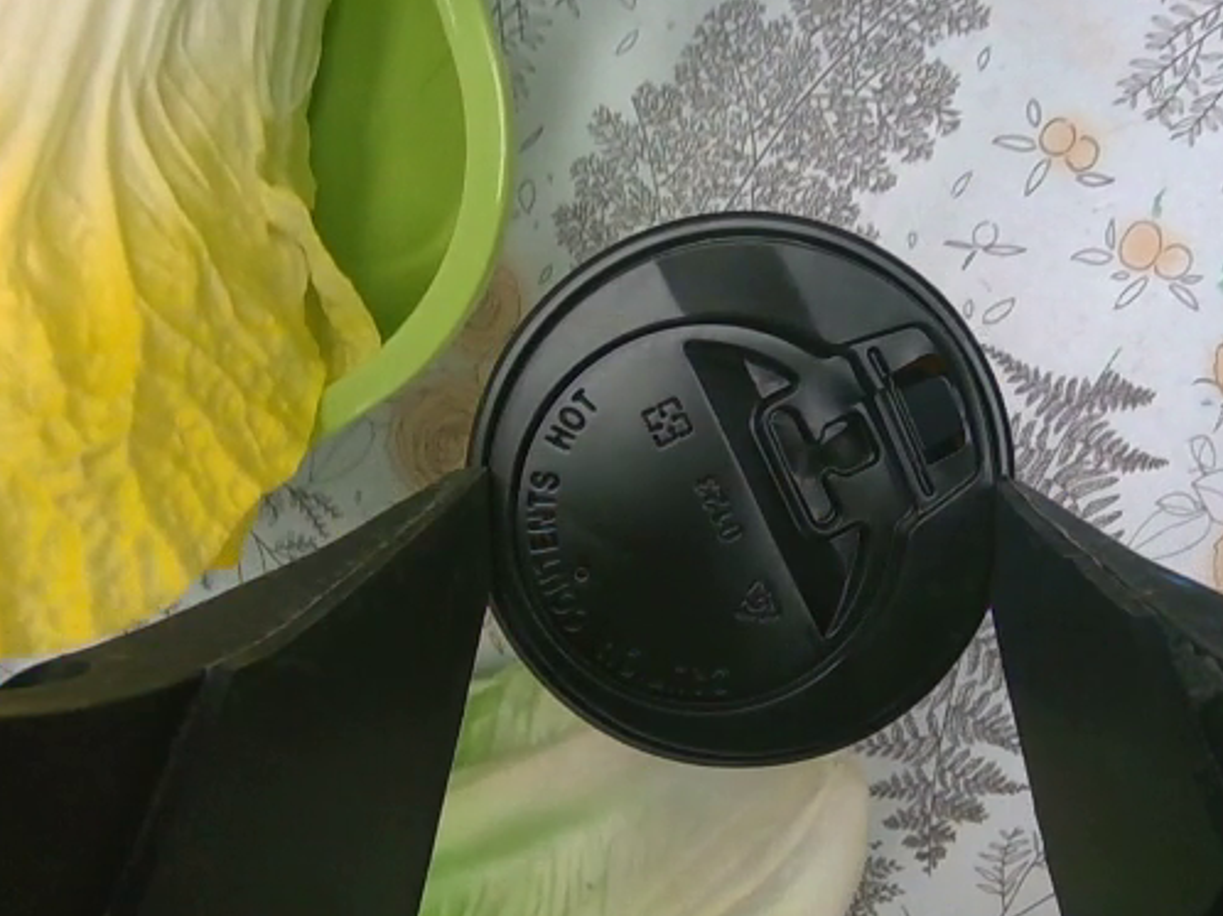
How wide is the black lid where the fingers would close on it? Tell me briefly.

The true width of the black lid is 7.9 cm.

